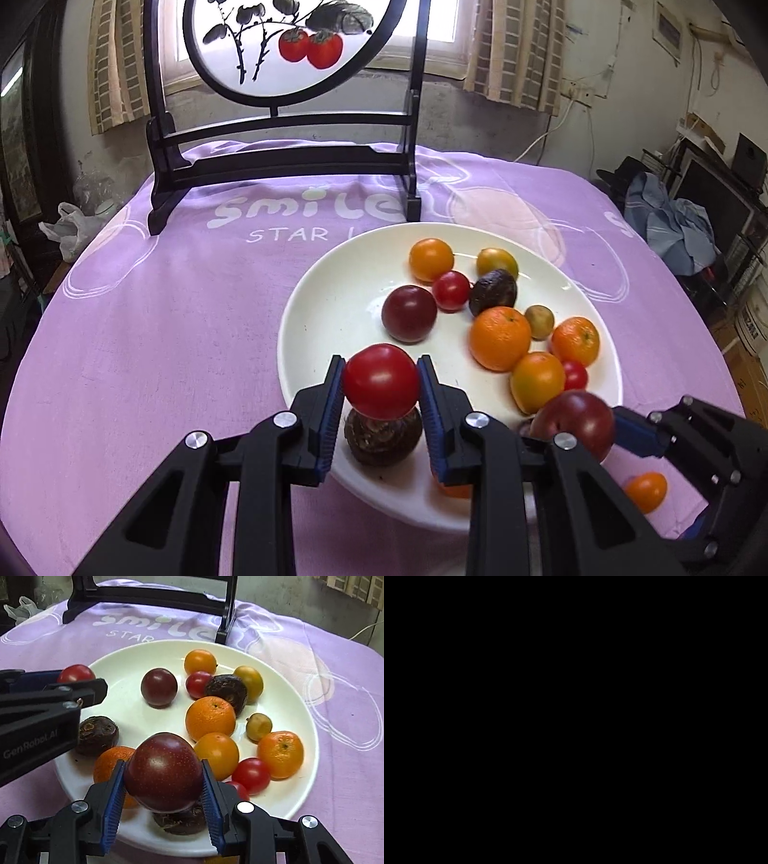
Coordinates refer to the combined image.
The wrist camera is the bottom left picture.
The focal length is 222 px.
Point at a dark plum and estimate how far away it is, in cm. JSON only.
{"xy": [164, 776], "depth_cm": 9.2}
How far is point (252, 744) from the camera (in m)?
0.20
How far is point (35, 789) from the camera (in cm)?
17.2
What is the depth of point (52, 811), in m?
0.16
